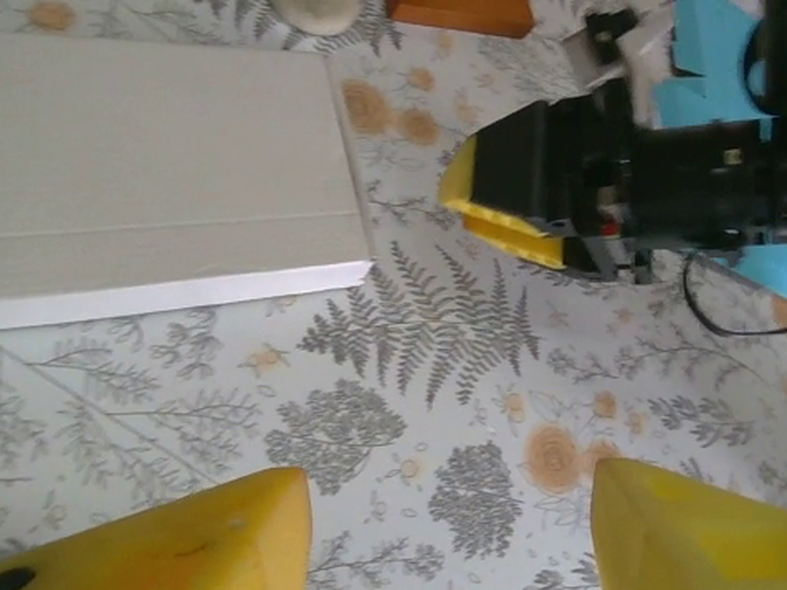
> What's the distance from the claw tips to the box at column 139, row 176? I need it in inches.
10.3
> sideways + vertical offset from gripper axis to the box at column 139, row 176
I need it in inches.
left: 5.7; down: 1.0
